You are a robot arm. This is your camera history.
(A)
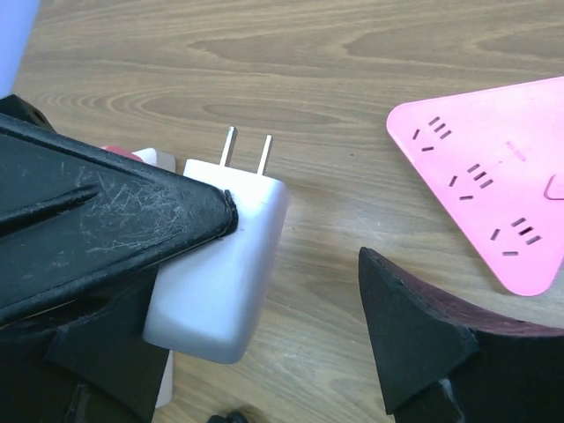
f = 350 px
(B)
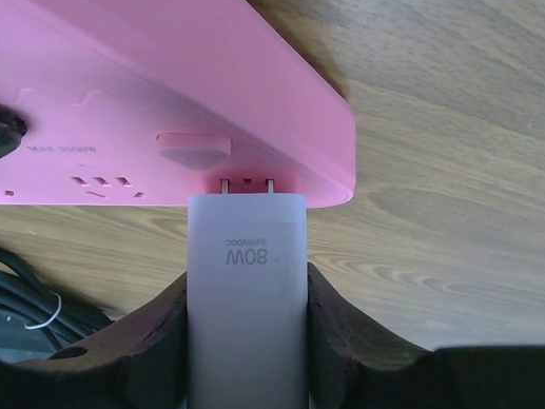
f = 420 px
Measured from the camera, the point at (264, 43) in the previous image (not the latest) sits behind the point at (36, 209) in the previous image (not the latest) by 26.7 cm.
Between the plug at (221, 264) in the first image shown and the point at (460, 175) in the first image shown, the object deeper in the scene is the point at (460, 175) in the first image shown.
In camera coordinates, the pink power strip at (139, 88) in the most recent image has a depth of 7.1 cm.
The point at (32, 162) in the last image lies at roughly 10.7 cm from the camera.
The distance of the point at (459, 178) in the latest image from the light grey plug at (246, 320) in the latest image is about 12.4 cm.
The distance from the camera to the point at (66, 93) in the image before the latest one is 48.3 cm.
